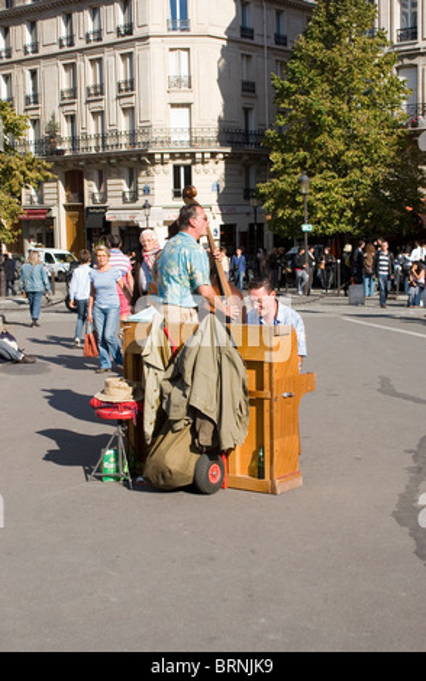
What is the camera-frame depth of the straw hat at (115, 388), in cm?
696.9
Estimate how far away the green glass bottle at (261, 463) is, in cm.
666.8
